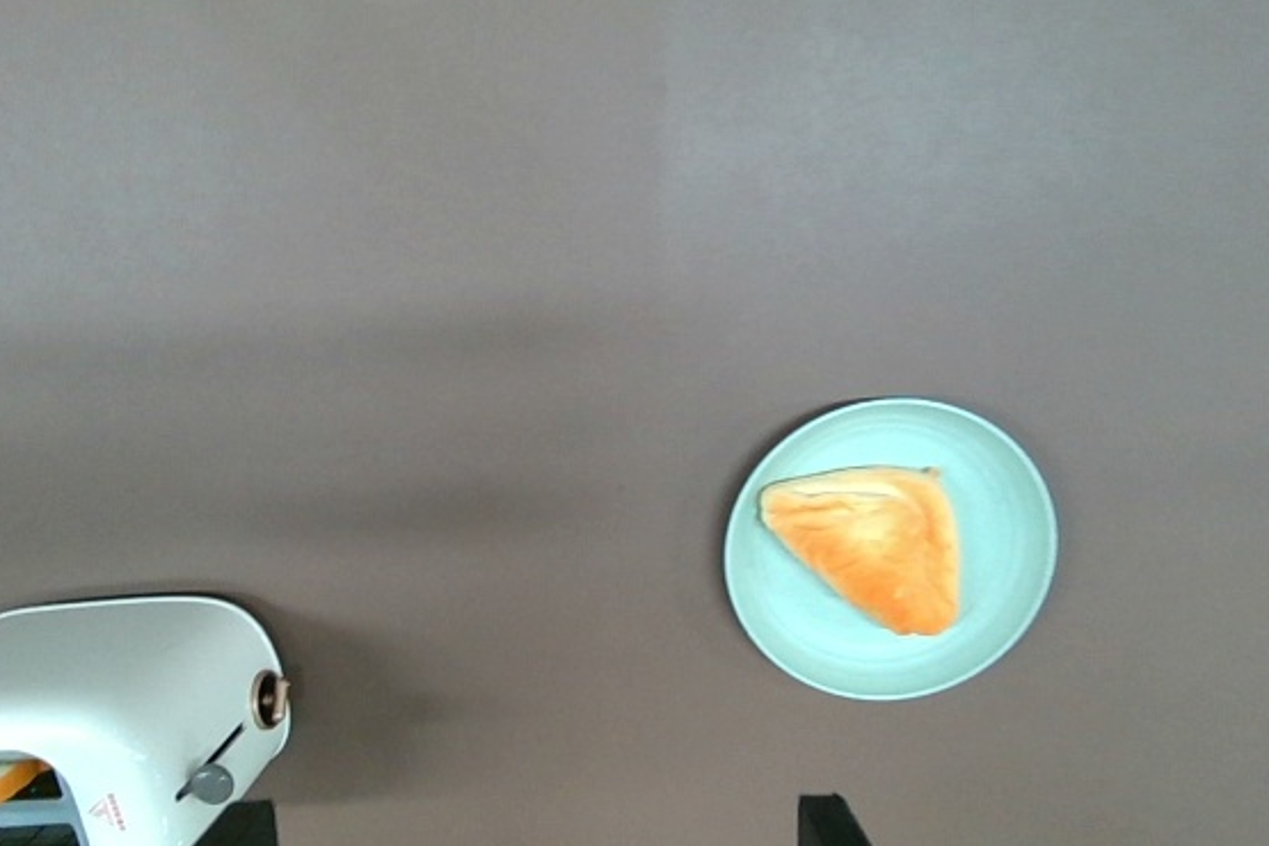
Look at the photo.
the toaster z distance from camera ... 50.1 cm
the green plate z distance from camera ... 55.4 cm
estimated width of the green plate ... 20.3 cm
